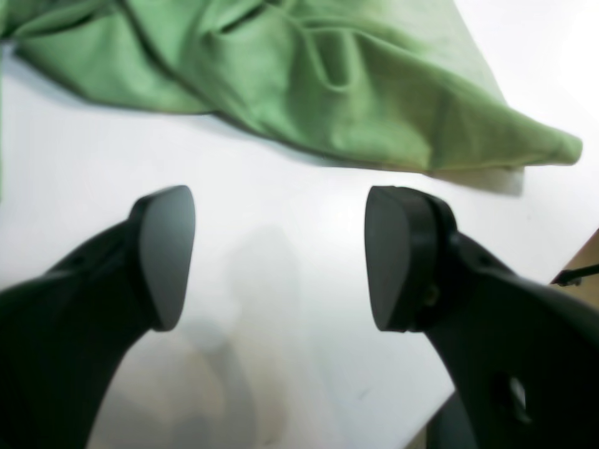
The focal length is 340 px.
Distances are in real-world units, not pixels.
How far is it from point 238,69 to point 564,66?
1.032 feet

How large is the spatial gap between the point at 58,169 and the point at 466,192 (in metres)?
0.236

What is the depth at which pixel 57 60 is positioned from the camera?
0.158 metres

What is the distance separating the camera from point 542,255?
0.235 m

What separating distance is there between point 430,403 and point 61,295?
0.574 feet

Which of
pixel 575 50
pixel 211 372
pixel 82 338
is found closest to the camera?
pixel 82 338

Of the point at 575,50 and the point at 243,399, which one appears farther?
the point at 575,50

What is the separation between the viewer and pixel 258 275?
163 mm

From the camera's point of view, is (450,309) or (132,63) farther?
(132,63)

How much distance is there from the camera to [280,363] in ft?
0.502

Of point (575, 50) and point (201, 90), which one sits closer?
point (201, 90)

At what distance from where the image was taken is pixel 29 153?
14.7cm

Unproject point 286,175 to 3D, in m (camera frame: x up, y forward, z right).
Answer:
(0.026, 0.184, -0.008)

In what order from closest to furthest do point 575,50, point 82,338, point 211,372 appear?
point 82,338, point 211,372, point 575,50

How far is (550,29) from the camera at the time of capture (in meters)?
0.327

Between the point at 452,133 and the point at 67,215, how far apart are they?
21.8 cm

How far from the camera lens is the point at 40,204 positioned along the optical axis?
0.466 ft

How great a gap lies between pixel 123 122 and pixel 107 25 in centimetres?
5.2

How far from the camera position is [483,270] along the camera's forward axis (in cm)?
7.3

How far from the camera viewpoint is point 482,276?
0.234 ft

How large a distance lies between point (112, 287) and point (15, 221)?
100 millimetres

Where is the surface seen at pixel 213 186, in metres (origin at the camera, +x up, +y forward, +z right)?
(0.019, 0.168, -0.043)

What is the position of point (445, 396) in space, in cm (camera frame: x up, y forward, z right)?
(-9.0, 17.8, 7.6)
